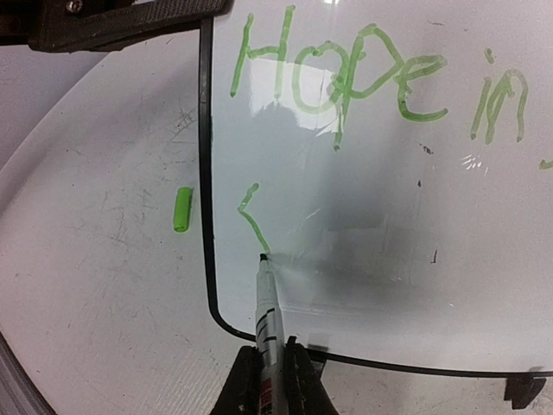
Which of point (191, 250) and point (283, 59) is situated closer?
point (283, 59)

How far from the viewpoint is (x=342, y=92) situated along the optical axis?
3.99 inches

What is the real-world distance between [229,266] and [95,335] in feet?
0.559

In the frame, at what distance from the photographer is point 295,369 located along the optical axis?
74 millimetres

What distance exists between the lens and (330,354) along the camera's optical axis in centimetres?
15.9

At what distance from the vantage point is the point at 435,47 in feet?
0.276

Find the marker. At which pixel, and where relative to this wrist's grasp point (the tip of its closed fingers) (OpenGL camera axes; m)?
(267, 315), offset (-0.003, 0.012, -0.011)

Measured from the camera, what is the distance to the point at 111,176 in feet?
1.014

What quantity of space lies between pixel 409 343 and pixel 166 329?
17.6cm

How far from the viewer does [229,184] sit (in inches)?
5.16

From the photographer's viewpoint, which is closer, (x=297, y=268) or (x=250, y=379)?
(x=250, y=379)

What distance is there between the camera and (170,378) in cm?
19.3

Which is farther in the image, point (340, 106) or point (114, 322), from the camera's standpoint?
point (114, 322)

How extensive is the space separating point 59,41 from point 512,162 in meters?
0.189

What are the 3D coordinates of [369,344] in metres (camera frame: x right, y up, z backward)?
(0.055, -0.075, -0.147)

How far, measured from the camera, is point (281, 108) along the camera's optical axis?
0.363 ft

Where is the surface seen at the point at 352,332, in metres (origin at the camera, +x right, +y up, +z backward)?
(0.045, -0.066, -0.147)

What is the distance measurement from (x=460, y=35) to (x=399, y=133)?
0.046m
